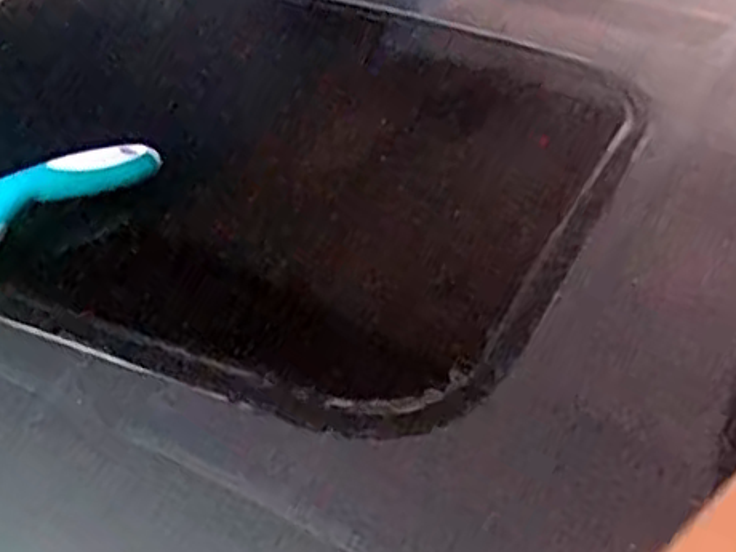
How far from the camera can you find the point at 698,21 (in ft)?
5.391

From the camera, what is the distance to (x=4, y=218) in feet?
1.909

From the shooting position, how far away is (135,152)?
24.60 inches

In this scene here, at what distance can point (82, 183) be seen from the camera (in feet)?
1.983

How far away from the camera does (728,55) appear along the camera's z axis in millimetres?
1271

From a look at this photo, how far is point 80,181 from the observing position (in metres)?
0.604

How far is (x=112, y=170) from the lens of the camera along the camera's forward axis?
616mm
